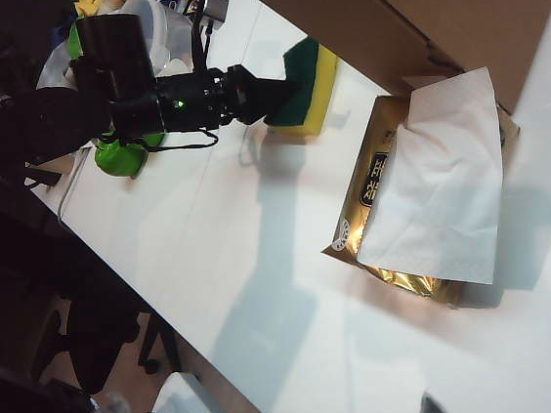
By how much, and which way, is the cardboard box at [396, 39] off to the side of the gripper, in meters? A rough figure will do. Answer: right 0.05 m
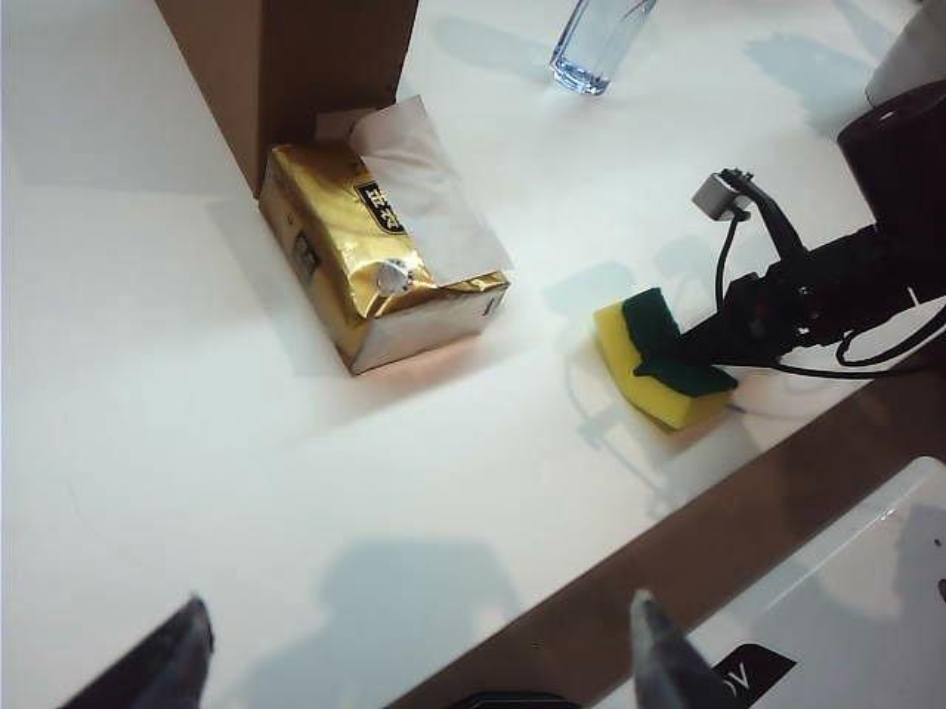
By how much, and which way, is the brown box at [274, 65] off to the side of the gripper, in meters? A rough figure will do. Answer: left 0.11 m
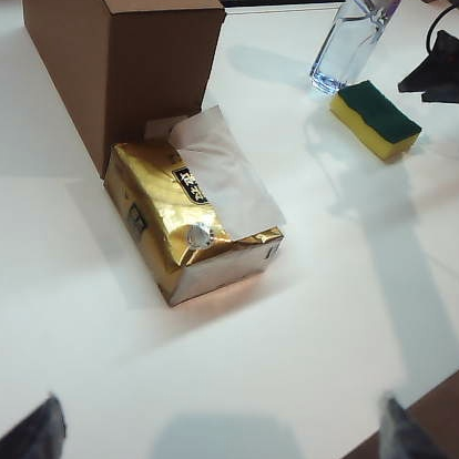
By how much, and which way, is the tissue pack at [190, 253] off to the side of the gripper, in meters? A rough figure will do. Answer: left 0.05 m
